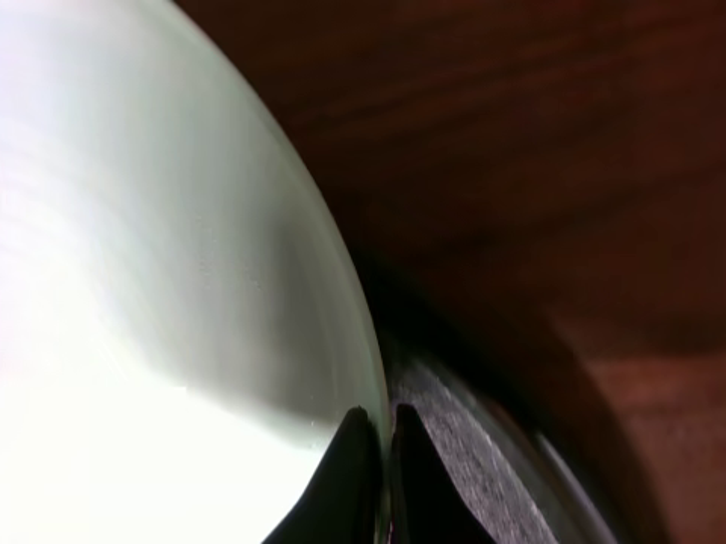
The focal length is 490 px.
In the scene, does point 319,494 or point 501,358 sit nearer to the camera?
point 319,494

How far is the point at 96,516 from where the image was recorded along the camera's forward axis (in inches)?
5.05

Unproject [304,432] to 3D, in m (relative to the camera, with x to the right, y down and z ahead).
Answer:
(-0.013, 0.037, 0.112)

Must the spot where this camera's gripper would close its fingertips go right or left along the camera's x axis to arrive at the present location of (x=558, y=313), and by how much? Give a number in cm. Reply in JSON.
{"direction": "right", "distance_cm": 4.3}

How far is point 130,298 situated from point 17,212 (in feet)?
0.111

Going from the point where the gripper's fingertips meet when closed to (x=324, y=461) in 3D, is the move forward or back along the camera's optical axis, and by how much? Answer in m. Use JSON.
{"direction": "back", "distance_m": 0.022}

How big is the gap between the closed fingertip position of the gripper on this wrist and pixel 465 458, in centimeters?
3.2

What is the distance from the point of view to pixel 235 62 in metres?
0.115

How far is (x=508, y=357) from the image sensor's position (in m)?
0.115

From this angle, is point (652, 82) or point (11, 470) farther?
point (11, 470)

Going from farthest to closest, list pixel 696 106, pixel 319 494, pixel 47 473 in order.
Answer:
pixel 47 473 > pixel 696 106 > pixel 319 494

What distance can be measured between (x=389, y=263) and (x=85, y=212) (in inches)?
2.80

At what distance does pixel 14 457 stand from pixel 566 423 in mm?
141

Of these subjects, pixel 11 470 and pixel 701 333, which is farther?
pixel 11 470

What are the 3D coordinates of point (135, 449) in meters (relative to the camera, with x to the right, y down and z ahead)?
(-0.057, 0.044, 0.123)

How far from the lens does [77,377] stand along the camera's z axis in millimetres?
123

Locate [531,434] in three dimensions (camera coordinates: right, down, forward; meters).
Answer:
(0.040, 0.039, 0.115)

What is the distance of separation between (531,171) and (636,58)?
3.1cm

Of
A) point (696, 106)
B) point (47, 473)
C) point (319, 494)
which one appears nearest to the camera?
point (319, 494)

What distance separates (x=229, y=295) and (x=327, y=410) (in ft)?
0.111

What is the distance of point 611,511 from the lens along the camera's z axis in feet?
0.384

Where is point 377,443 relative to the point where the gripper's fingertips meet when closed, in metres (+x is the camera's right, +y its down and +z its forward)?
(0.000, -0.008, -0.019)

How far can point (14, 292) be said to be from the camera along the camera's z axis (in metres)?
0.121

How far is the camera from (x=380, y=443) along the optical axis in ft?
0.251

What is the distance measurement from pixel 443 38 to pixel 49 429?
0.136 m

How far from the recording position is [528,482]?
116 mm

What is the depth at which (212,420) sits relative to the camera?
11.7 centimetres
